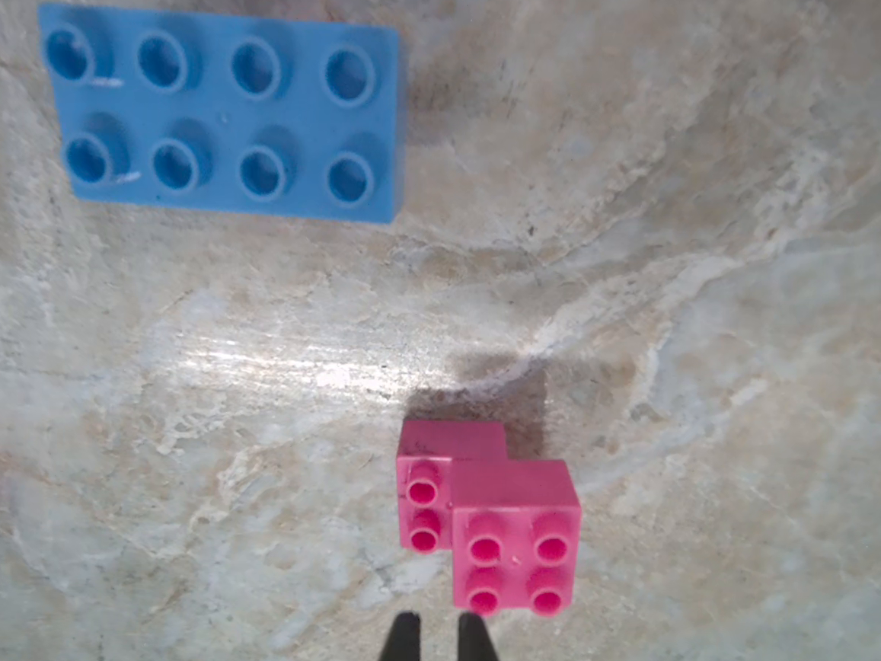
<question>Drawing a vertical line through the red stepped lego assembly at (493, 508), how many of the blue brick at (214, 111) and the red stepped lego assembly lie strictly to its right in the picture: none or one?
A: one
B: none</question>
<answer>B</answer>
<question>In a horizontally flipped copy of this image, which side of the blue brick at (214, 111) would the red stepped lego assembly be on, right or left?
A: left
B: right</question>
<answer>A</answer>
<question>Which has less clearance from the photo's top edge, the blue brick at (214, 111) or the red stepped lego assembly?
A: the blue brick
B: the red stepped lego assembly</question>
<answer>A</answer>
